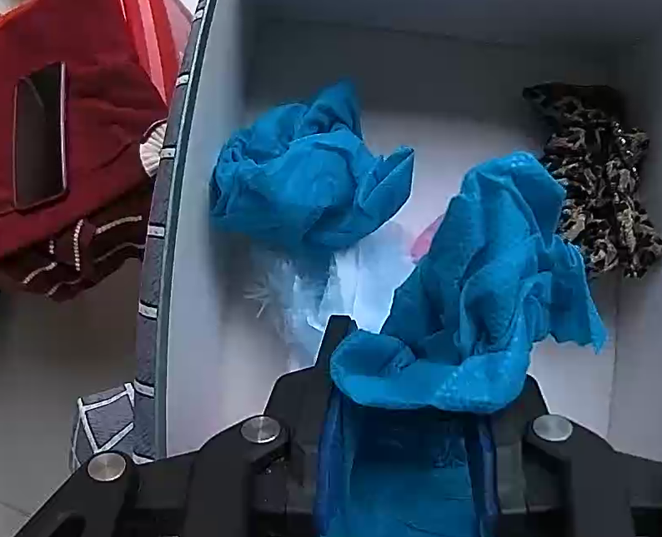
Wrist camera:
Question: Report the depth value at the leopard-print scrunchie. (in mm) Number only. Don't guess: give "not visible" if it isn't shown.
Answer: 199

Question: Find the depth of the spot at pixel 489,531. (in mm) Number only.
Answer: 71

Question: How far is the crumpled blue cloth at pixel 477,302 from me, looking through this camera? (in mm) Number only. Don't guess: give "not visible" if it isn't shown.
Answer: 83

